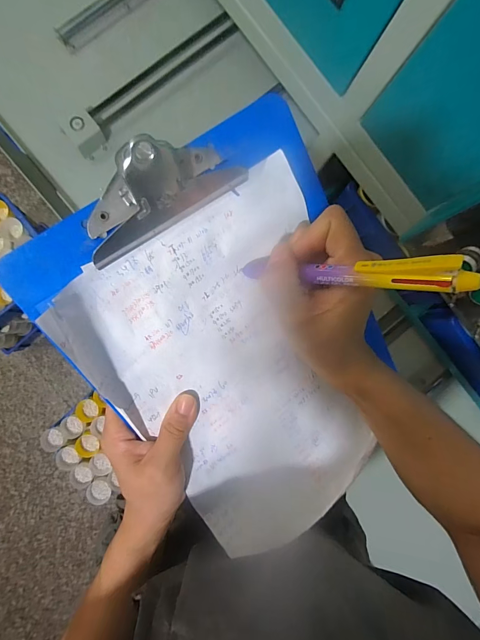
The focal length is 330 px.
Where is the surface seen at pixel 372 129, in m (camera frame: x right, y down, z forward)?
(0.186, -0.271, 0.486)

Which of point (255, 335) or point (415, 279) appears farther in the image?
point (255, 335)

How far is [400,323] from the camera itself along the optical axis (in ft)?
2.557

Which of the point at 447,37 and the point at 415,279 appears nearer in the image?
the point at 415,279

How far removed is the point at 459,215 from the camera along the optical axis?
40.2 centimetres

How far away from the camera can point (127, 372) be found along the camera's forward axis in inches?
9.19

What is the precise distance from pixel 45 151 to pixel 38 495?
3.957ft

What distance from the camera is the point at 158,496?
23.8 cm

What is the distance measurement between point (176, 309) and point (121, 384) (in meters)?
0.069

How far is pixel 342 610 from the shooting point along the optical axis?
0.663 ft

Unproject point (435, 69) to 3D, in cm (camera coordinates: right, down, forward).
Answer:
(21.0, -27.2, 37.7)

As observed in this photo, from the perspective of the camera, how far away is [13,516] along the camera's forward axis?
3.919 feet

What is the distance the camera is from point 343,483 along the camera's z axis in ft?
1.049

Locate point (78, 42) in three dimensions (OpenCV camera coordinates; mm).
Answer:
(-358, -604, 708)

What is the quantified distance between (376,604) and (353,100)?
56.5cm

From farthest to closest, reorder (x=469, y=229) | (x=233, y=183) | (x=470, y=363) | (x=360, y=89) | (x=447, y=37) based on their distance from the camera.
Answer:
(x=470, y=363) → (x=360, y=89) → (x=469, y=229) → (x=447, y=37) → (x=233, y=183)

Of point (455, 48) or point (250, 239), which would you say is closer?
point (250, 239)

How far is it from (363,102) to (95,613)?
0.658 metres

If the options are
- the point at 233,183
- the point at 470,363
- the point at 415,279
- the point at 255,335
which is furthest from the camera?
the point at 470,363

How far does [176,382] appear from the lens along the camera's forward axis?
0.818 ft

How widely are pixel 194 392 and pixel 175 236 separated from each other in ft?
0.394

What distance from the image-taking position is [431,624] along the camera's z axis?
0.205m

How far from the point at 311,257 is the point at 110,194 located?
0.133 metres
